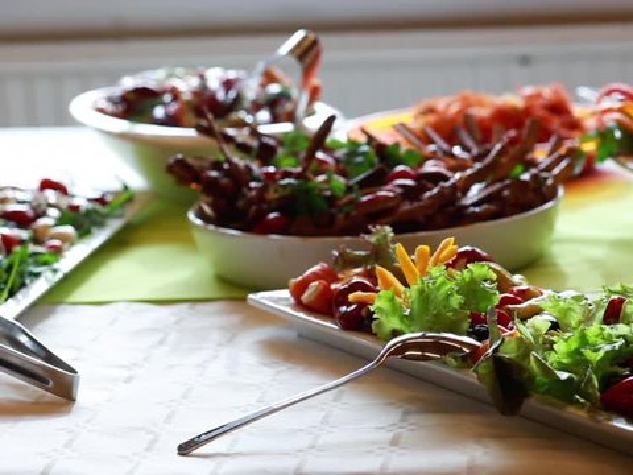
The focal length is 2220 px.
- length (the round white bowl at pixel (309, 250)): 0.27 m.
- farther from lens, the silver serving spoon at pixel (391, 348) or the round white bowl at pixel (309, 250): The round white bowl.
